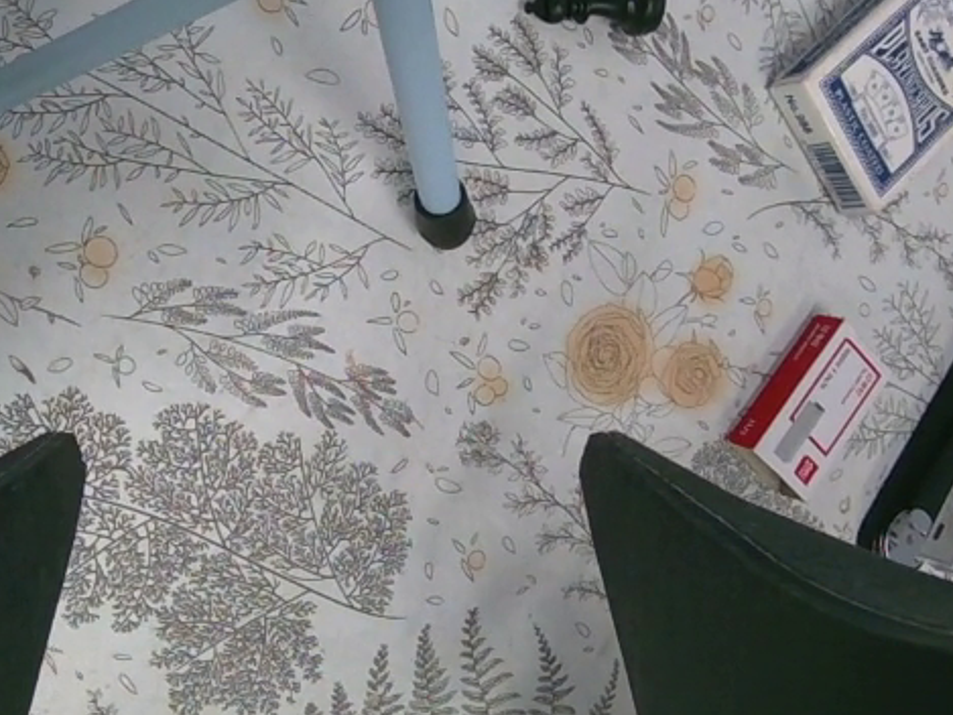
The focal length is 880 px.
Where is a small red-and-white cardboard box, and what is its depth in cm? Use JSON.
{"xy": [809, 407], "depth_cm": 35.1}
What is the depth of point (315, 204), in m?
0.294
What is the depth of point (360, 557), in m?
0.312
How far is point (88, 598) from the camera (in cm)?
28.3
